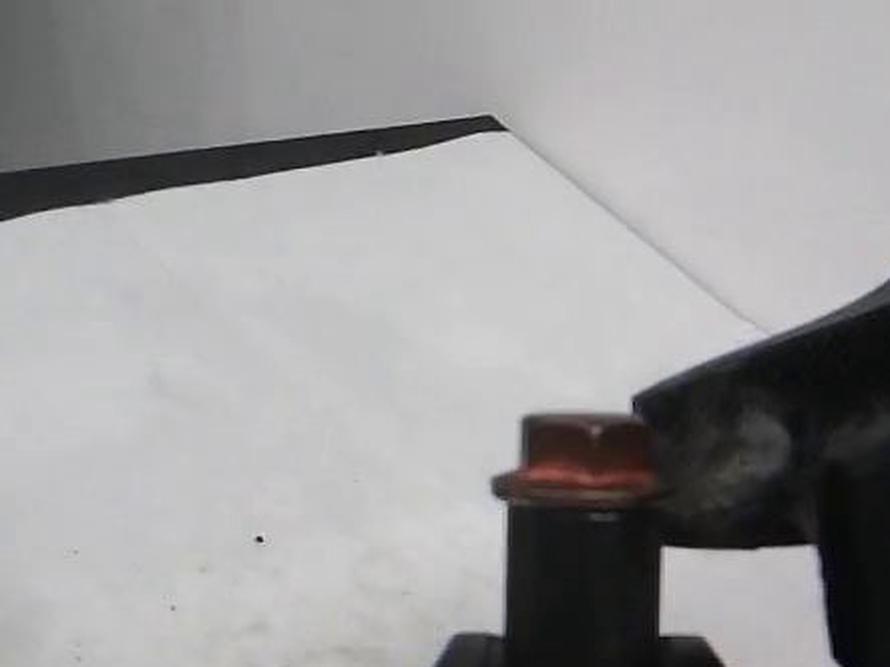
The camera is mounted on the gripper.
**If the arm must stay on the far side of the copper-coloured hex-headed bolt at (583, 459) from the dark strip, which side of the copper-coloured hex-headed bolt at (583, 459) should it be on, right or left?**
Right

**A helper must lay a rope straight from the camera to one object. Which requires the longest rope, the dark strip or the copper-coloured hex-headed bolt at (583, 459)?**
The dark strip

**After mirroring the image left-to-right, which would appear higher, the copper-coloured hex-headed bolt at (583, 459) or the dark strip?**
The dark strip

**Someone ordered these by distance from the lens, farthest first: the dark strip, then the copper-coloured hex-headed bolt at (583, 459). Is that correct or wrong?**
Correct

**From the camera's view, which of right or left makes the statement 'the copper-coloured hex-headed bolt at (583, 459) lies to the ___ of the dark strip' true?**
Right

